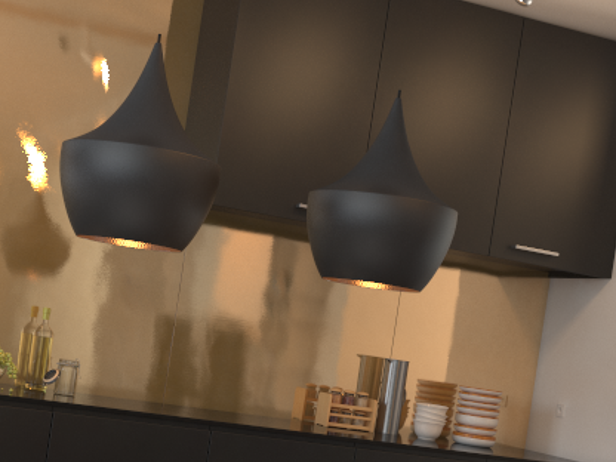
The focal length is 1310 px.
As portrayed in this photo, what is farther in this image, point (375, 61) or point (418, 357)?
point (418, 357)

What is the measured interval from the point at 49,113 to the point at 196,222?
2.38 metres

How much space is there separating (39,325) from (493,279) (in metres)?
2.22

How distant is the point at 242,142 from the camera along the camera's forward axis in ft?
17.4

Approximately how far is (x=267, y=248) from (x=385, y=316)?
0.67 metres

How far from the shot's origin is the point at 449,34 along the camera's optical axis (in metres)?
5.72

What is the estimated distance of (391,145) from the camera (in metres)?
3.60

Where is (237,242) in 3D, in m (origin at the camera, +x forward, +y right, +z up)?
(5.81, -0.31, -0.05)

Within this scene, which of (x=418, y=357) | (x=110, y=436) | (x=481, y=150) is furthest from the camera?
(x=418, y=357)

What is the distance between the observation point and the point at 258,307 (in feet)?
19.2

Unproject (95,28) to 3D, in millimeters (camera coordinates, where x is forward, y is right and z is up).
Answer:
(5568, -896, 846)

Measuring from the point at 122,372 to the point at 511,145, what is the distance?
77.2 inches

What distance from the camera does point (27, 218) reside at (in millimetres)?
5426

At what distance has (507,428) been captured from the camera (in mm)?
6356

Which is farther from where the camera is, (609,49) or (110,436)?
(609,49)

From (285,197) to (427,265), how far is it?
76.0 inches

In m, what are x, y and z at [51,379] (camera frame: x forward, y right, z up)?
(5.12, -1.02, -0.59)

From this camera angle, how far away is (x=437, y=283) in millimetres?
6215

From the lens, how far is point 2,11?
17.7 ft

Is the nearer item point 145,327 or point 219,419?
point 219,419

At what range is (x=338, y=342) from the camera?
19.7ft

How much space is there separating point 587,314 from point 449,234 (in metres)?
2.78

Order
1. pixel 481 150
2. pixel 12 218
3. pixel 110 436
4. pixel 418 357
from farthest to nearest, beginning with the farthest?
pixel 418 357
pixel 481 150
pixel 12 218
pixel 110 436
